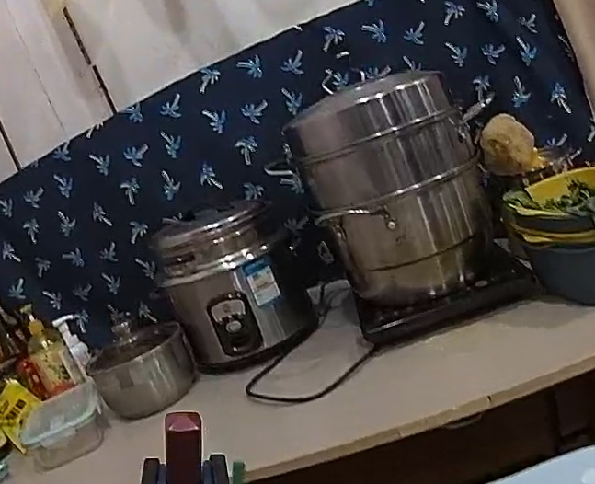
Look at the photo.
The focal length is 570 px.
Say the depth of the surface at (x=512, y=184). (in inches) Use a full sentence. From the look of it, the surface at (x=512, y=184) is 36.9 inches from the camera.
How far does the surface at (x=512, y=184) sit from the surface at (x=489, y=106)? (in inches) Use a full sentence. Going straight from the surface at (x=489, y=106) to the surface at (x=512, y=184) covers 9.6 inches.
Could you figure out which of the surface at (x=586, y=32) and the surface at (x=82, y=213) is farther away? Use a full sentence. When the surface at (x=586, y=32) and the surface at (x=82, y=213) are compared by camera distance, the farther is the surface at (x=82, y=213).
What's the depth to the surface at (x=346, y=350)? (in inches) Use a full sentence. The surface at (x=346, y=350) lies at roughly 35.6 inches from the camera.
Estimate depth: the surface at (x=101, y=166). (in inches) Use a full sentence. In camera coordinates, the surface at (x=101, y=166) has a depth of 46.5 inches.
